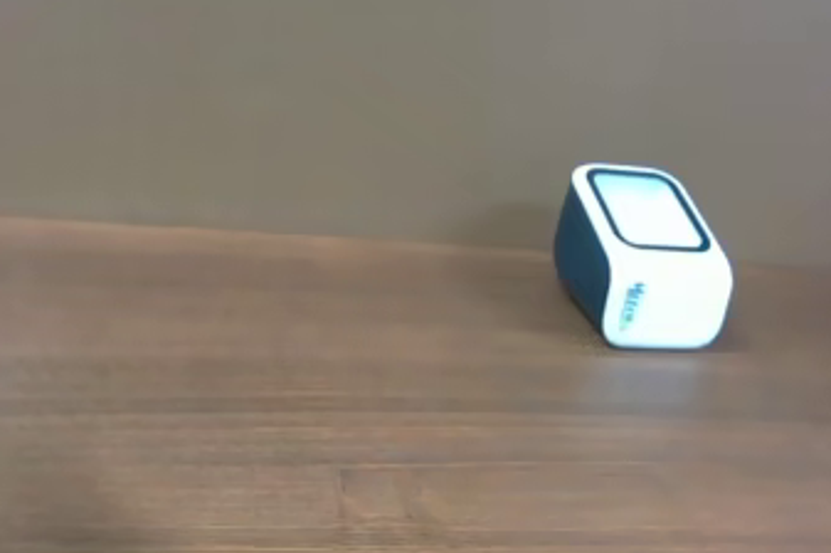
The distance from the camera to the scanner is 20.2 in.
The scanner is roughly 4.6 in across.
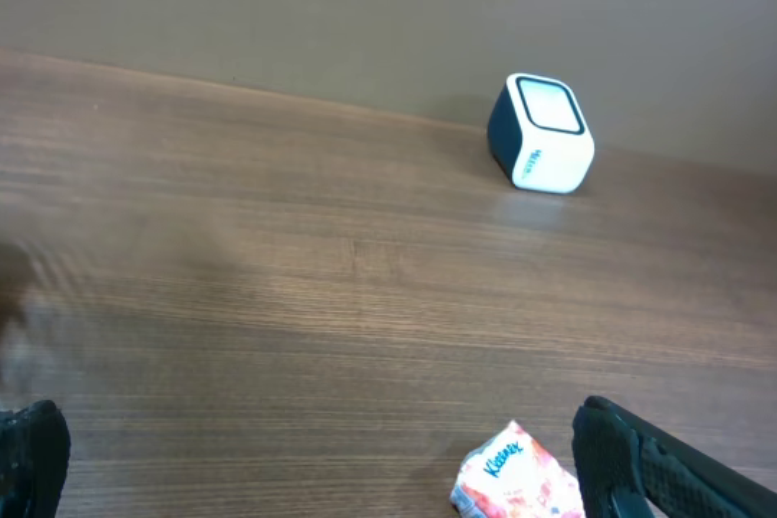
The distance from the camera to the scanner is 19.4 in.
